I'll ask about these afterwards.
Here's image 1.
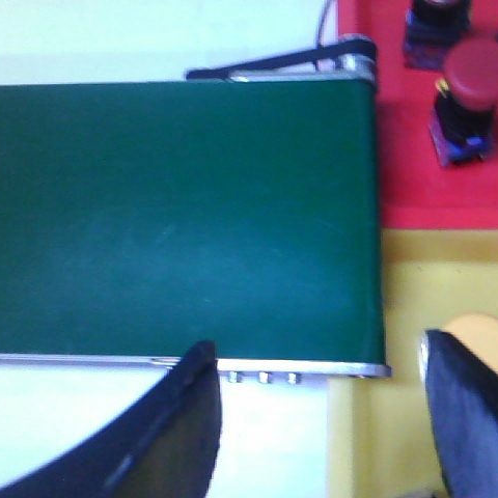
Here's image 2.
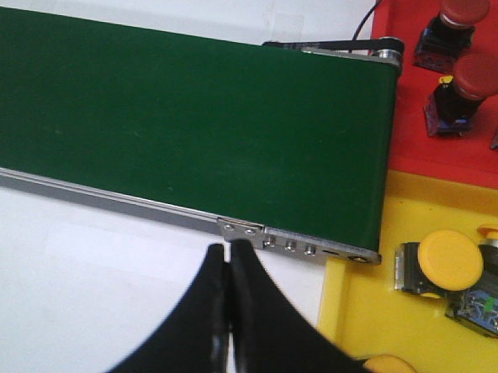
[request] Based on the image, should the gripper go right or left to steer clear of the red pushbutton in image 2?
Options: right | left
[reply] left
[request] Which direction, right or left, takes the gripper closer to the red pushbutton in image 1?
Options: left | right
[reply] right
